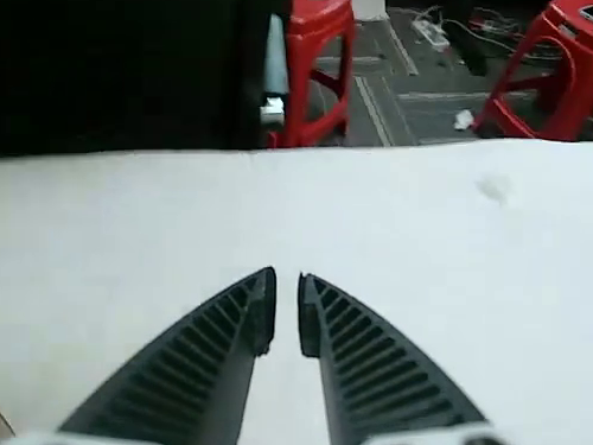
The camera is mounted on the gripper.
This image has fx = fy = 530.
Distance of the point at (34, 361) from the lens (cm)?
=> 31.6 cm from the camera.
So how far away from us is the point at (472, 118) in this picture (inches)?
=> 72.6 in from the camera.
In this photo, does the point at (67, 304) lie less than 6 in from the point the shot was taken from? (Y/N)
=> N.
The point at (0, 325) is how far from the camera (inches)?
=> The depth is 12.9 in.
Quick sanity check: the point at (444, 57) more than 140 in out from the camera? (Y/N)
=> N.
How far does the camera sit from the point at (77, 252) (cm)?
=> Close to 37.2 cm.
